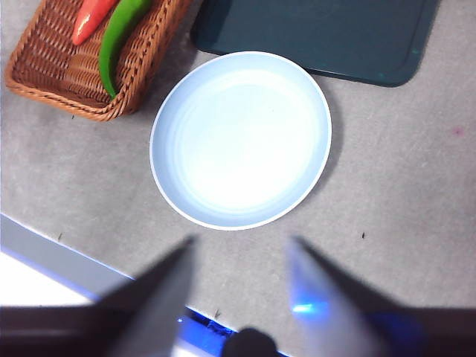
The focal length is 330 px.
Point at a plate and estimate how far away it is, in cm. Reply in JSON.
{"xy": [240, 137], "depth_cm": 37.5}
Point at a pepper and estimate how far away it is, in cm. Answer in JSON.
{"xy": [129, 11], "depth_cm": 41.4}
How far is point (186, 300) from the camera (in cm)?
10.6
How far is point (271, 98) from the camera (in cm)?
37.7
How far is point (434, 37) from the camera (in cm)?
34.5
